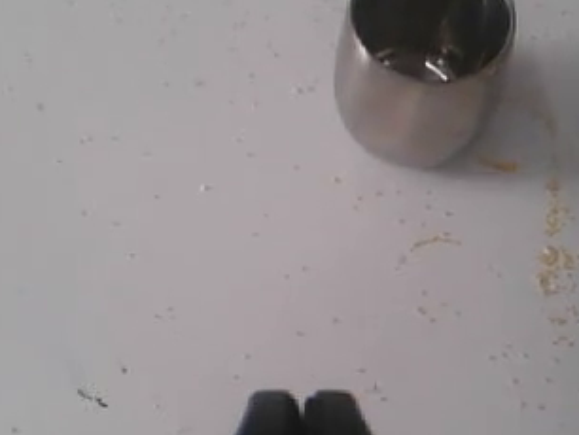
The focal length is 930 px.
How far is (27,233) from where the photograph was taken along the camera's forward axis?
16.28 inches

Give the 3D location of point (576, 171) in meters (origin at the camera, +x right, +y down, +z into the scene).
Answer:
(0.132, -0.021, 0.430)

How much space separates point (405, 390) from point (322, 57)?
171mm

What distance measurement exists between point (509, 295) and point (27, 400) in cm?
20.6

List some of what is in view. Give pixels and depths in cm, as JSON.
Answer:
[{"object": "cup", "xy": [424, 53], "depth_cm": 43.2}]

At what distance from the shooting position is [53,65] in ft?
1.49

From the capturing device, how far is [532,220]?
41.8cm

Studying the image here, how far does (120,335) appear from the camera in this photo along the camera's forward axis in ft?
1.29

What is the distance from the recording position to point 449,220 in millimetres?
418

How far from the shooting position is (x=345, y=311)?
39.8 centimetres

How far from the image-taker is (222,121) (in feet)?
1.45

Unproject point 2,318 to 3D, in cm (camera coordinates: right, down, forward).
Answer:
(-12.1, 4.3, 39.5)

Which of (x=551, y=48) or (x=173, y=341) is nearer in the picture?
(x=173, y=341)

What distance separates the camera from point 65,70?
45.4cm

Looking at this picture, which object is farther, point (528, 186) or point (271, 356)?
point (528, 186)

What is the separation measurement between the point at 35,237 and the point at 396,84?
0.17 meters

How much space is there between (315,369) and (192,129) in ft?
0.43

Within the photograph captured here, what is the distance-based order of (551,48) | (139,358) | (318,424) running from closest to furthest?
(318,424), (139,358), (551,48)
